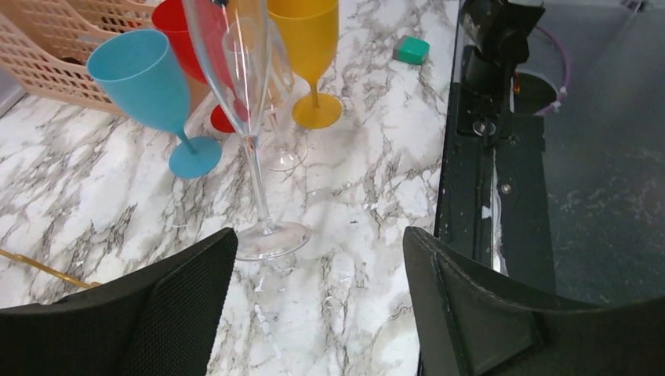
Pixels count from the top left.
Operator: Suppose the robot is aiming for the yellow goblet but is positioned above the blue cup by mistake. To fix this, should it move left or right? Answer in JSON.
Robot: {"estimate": "right"}
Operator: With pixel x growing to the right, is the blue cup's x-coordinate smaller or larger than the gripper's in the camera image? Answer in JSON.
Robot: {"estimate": "smaller"}
